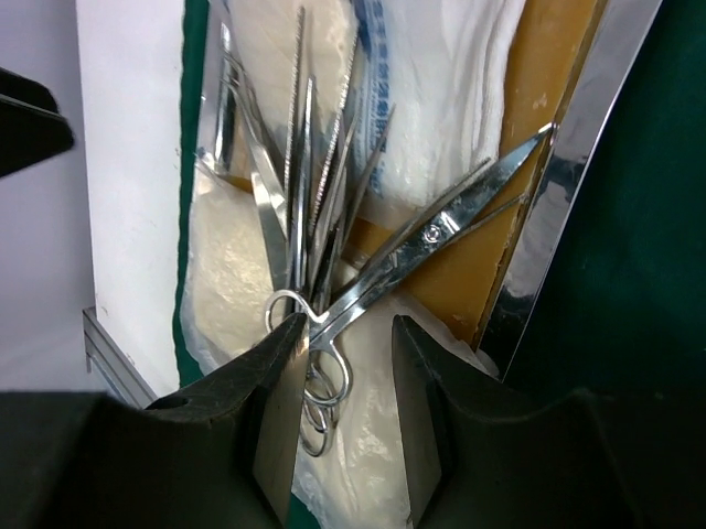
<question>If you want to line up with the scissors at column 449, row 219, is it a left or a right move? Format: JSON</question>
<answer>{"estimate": "right"}</answer>
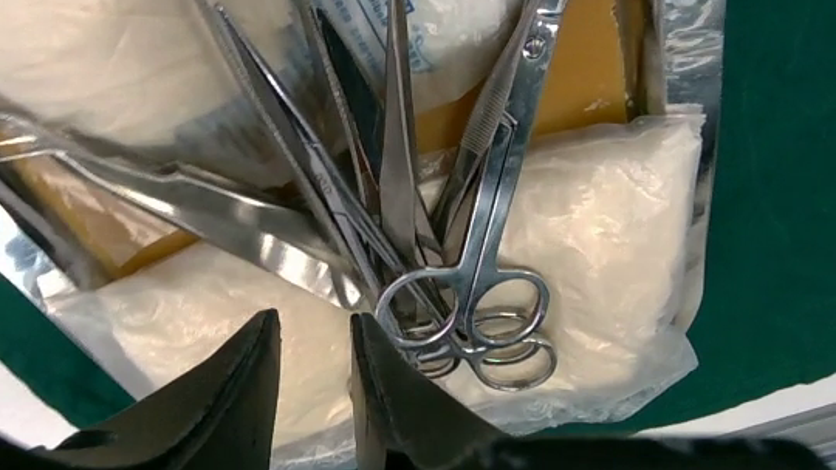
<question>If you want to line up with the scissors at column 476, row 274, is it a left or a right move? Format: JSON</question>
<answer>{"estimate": "right"}</answer>
